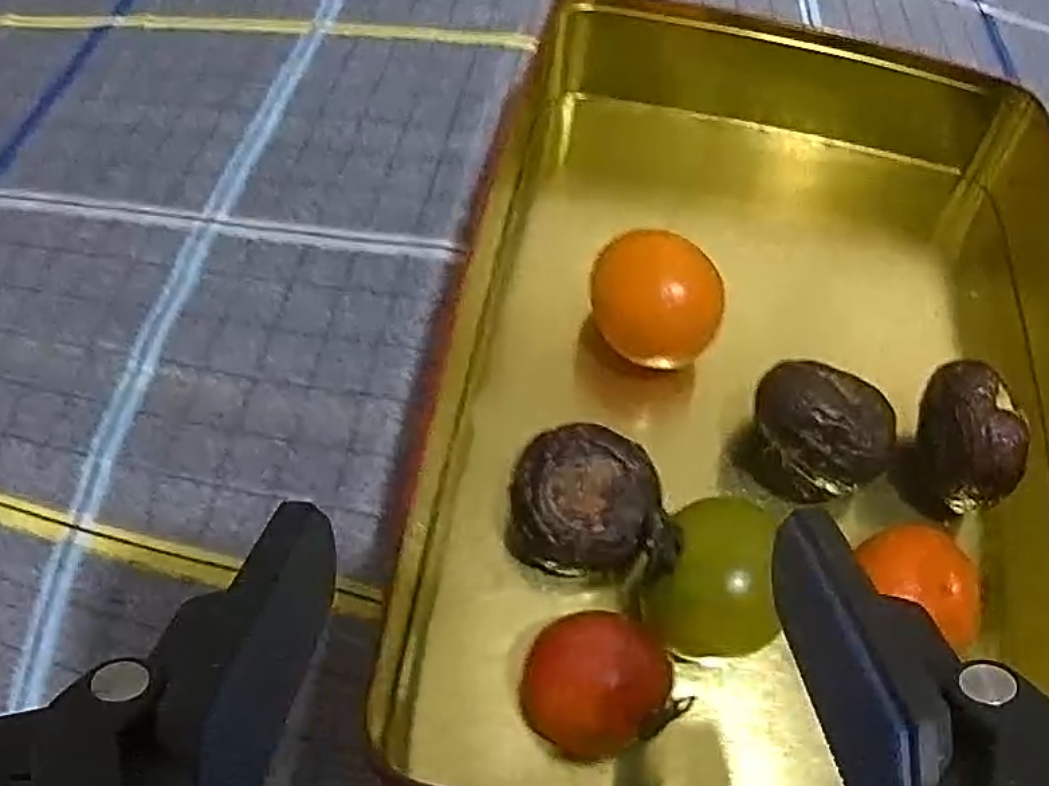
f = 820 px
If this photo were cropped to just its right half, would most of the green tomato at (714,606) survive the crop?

yes

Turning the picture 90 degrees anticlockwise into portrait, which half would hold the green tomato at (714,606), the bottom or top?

top

